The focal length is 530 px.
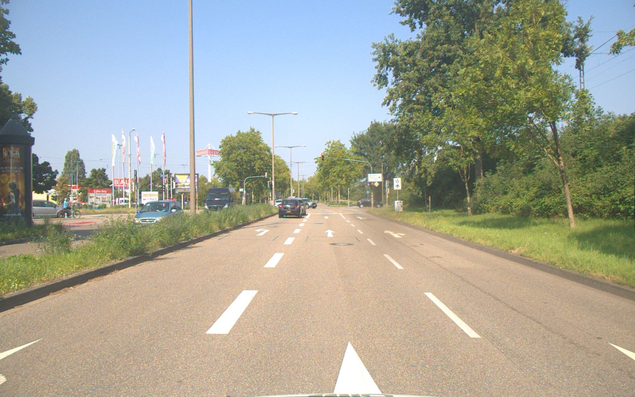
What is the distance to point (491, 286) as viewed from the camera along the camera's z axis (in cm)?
936

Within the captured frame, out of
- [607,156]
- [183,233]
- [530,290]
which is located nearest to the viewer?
[530,290]

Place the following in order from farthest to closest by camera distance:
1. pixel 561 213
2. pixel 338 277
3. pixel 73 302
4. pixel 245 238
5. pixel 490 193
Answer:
pixel 490 193
pixel 561 213
pixel 245 238
pixel 338 277
pixel 73 302

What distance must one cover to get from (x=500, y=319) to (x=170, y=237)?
10.4m

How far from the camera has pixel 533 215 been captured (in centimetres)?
2797

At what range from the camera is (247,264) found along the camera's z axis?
12233 mm

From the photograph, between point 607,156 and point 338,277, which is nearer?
point 338,277

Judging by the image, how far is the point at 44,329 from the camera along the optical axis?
6.11 meters

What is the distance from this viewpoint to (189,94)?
70.0 ft

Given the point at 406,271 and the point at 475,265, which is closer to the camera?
the point at 406,271

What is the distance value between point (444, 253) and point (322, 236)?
7336 mm

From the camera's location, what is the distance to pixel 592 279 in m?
9.72

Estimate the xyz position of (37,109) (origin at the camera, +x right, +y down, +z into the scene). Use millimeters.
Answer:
(-41621, -11975, 77925)

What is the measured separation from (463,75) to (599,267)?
11241 millimetres

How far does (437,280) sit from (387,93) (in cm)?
3154

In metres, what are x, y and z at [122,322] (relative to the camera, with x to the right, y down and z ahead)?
(-2.44, 1.47, 6.49)

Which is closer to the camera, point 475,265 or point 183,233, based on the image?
point 475,265

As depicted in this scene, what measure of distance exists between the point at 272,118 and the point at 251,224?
2884 cm

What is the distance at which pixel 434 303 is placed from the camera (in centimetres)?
791

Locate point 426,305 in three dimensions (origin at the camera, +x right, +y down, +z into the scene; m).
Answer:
(1.52, 1.52, 7.78)

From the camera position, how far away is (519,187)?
31712mm

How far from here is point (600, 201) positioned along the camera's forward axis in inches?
864

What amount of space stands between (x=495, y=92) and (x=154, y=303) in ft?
45.9
